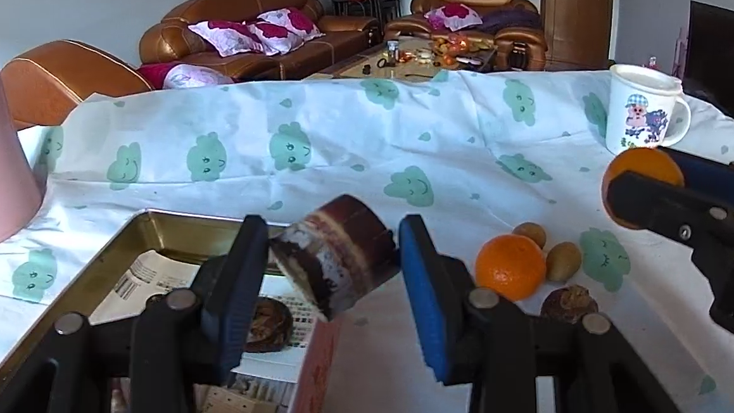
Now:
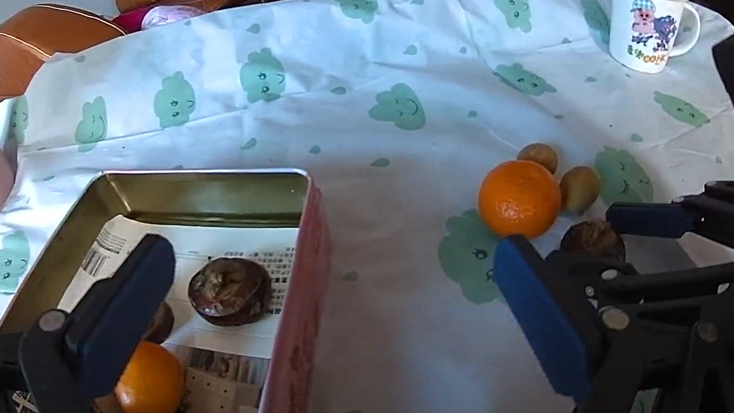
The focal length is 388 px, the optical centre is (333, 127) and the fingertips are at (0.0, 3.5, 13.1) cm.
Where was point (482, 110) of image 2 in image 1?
[483, 193]
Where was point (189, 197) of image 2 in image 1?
[221, 243]
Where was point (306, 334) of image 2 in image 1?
[325, 361]
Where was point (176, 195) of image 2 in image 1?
[208, 239]
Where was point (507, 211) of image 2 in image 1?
[498, 275]
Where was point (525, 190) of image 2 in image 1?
[516, 259]
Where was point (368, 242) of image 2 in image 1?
[377, 296]
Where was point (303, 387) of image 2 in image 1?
[318, 404]
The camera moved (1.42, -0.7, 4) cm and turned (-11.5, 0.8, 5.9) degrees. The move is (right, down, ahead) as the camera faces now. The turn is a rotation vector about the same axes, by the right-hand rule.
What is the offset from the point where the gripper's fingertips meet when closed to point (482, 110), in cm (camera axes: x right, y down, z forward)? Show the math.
In image 1: (483, 193)
Lens distortion: too large to triangulate
Depth by eye ≈ 29.0 cm
Right of the camera ≈ 11.7 cm
Down from the camera ≈ -1.3 cm
Offset = (right, down, depth) − fingertips = (11.7, -1.3, 29.0) − (0.0, 3.5, 13.1) = (11.7, -4.8, 15.9) cm
If I closed now, would that point be between the fingertips? no
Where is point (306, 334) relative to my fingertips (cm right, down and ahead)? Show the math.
In image 1: (325, 361)
Lens distortion: too large to triangulate
Depth by eye ≈ 14.6 cm
Right of the camera ≈ -1.1 cm
Down from the camera ≈ 8.7 cm
Offset = (right, down, depth) − fingertips = (-1.1, 8.7, 14.6) − (0.0, 3.5, 13.1) = (-1.1, 5.2, 1.5) cm
If I closed now, would that point be between the fingertips? no
